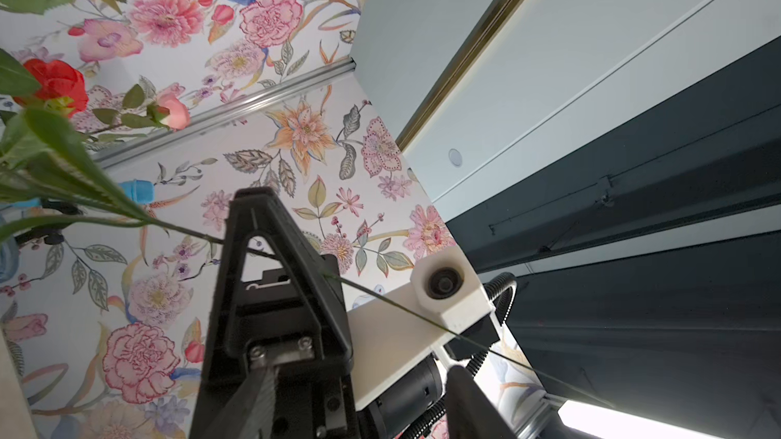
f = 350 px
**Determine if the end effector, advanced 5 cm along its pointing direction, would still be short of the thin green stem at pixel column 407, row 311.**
yes

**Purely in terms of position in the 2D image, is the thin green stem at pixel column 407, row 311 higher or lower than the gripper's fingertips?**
higher

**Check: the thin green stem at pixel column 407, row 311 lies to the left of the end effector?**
no

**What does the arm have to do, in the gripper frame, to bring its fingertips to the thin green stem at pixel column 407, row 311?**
right by 2.4 cm, down by 4.6 cm, forward by 7.2 cm

